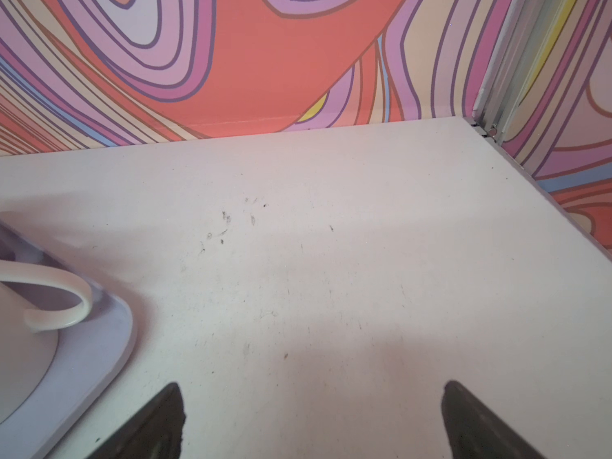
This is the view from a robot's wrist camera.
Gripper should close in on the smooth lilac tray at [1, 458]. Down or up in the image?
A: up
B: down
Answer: B
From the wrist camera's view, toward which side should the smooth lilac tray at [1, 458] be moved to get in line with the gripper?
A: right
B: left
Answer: A
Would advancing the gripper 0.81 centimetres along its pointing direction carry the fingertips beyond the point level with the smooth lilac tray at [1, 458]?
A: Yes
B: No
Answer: B
